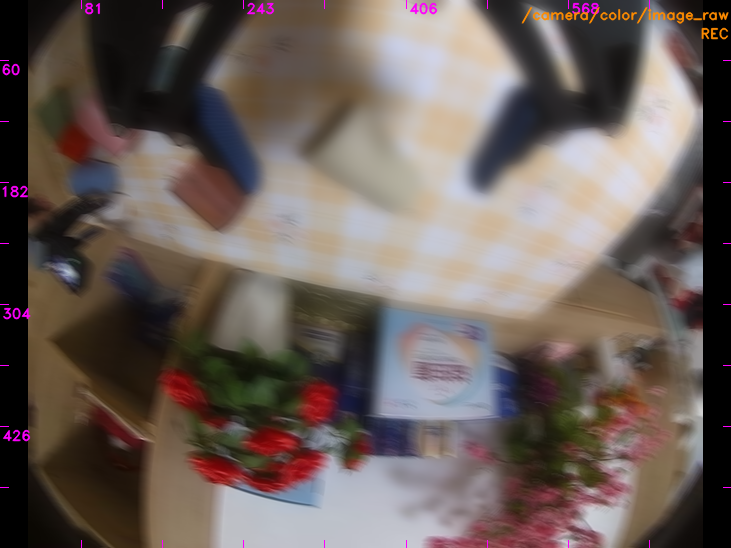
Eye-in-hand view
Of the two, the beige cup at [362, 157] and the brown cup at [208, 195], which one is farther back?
The brown cup.
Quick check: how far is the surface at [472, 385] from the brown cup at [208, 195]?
Around 0.580 metres.
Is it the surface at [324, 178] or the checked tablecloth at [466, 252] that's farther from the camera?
The checked tablecloth at [466, 252].
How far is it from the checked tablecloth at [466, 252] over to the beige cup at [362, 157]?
Around 0.232 metres.
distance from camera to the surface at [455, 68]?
Around 0.168 metres.
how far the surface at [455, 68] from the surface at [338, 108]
Around 0.117 metres.
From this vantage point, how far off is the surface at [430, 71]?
Around 0.176 metres.
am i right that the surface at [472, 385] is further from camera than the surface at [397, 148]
Yes.
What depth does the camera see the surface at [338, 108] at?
Around 0.214 metres.
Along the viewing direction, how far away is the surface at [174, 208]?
Around 0.343 metres.
